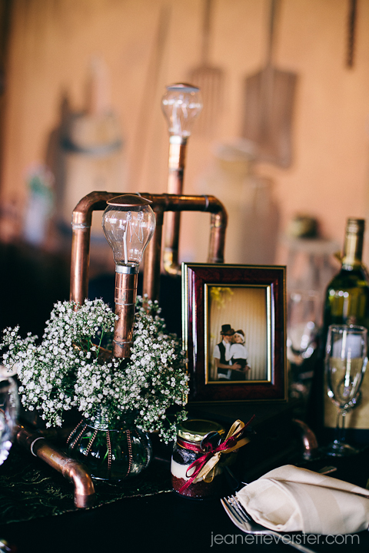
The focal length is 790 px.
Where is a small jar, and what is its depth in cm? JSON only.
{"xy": [192, 454], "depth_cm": 101.3}
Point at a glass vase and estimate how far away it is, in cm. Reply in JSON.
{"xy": [111, 448], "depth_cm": 102.4}
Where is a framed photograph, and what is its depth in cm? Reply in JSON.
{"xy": [234, 332], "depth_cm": 116.6}
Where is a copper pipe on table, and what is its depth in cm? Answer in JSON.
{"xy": [154, 243], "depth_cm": 121.5}
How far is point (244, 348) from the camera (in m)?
1.168
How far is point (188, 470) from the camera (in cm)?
100.6
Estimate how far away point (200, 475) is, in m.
1.000
